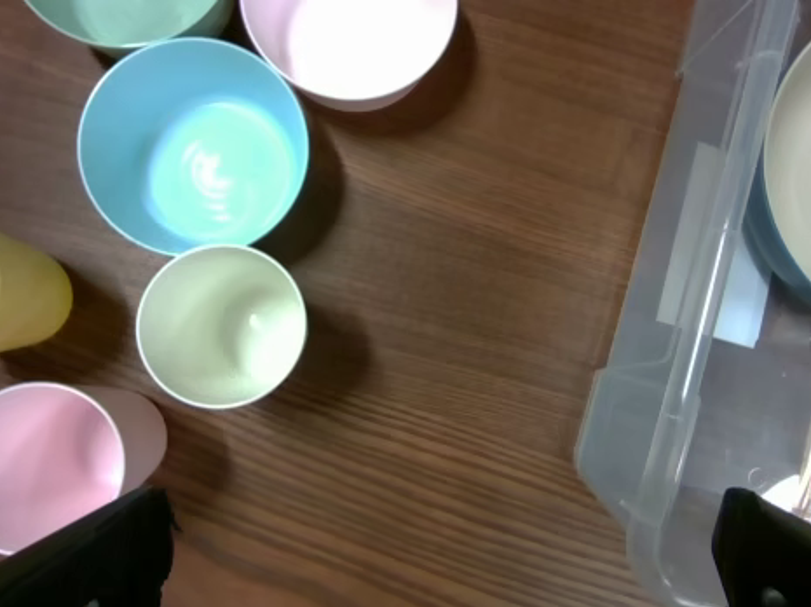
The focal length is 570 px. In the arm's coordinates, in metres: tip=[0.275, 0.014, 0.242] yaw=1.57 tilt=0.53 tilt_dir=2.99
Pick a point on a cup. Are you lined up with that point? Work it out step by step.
Cup: at (56, 445)
Going straight down, the gripper lands at: (407, 398)
Error right in the picture ≈ -0.196 m
Error up in the picture ≈ -0.027 m
Picture right, in the arm's axes = (cos(yaw), sin(yaw)) = (cos(1.57), sin(1.57)) = (0.001, 1.000)
Picture up, in the arm's axes = (-sin(yaw), cos(yaw)) = (-1.000, 0.001)
Move = error right × picture right + error up × picture up = -0.196 × (0.001, 1.000) + (-0.027) × (-1.000, 0.001) = (0.027, -0.196) m
New position = tip + move = (0.275, 0.014) + (0.027, -0.196) = (0.302, -0.182) m
Length of the move = √(0.027² + (-0.196)²) = 0.198 m
Lined up (within 0.02 m)? 0.198 ≥ 0.02, so no
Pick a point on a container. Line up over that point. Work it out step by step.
Container: at (757, 398)
Going straight down, the gripper lands at: (407, 398)
Error right in the picture ≈ 0.229 m
Error up in the picture ≈ 0.001 m
Picture right, in the arm's axes = (cos(yaw), sin(yaw)) = (cos(1.57), sin(1.57)) = (0.001, 1.000)
Picture up, in the arm's axes = (-sin(yaw), cos(yaw)) = (-1.000, 0.001)
Move = error right × picture right + error up × picture up = 0.229 × (0.001, 1.000) + 0.001 × (-1.000, 0.001) = (-0.001, 0.229) m
New position = tip + move = (0.275, 0.014) + (-0.001, 0.229) = (0.274, 0.243) m
Length of the move = √((-0.001)² + 0.229²) = 0.229 m
Lined up before the move (within 0.02 m)? 0.229 ≥ 0.02, so no
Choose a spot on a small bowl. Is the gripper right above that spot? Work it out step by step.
Small bowl: at (192, 129)
Going straight down, the gripper lands at: (407, 398)
Error right in the picture ≈ -0.134 m
Error up in the picture ≈ 0.161 m
Picture right, in the arm's axes = (cos(yaw), sin(yaw)) = (cos(1.57), sin(1.57)) = (0.001, 1.000)
Picture up, in the arm's axes = (-sin(yaw), cos(yaw)) = (-1.000, 0.001)
Move = error right × picture right + error up × picture up = -0.134 × (0.001, 1.000) + 0.161 × (-1.000, 0.001) = (-0.161, -0.134) m
New position = tip + move = (0.275, 0.014) + (-0.161, -0.134) = (0.114, -0.120) m
Length of the move = √((-0.161)² + (-0.134)²) = 0.209 m
Lined up (within 0.02 m)? 0.209 ≥ 0.02, so no
